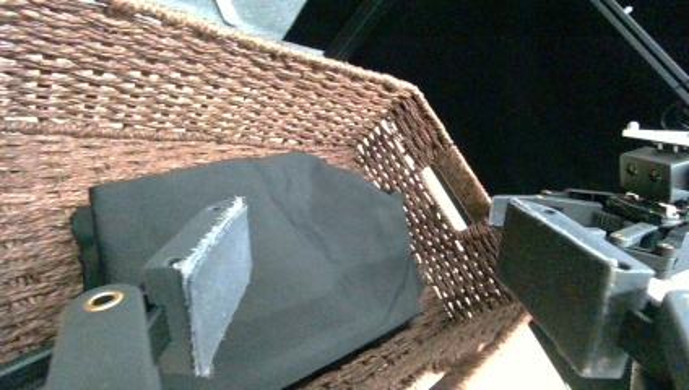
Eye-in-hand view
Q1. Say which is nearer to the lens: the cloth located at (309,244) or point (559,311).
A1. point (559,311)

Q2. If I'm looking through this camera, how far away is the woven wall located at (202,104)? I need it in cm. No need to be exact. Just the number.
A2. 29

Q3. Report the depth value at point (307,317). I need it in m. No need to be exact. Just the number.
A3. 0.24

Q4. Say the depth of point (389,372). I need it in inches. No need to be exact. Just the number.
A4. 11

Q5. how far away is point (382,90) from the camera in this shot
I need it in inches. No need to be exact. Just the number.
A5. 15

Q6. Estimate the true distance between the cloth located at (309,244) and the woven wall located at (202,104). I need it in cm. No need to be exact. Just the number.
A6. 14

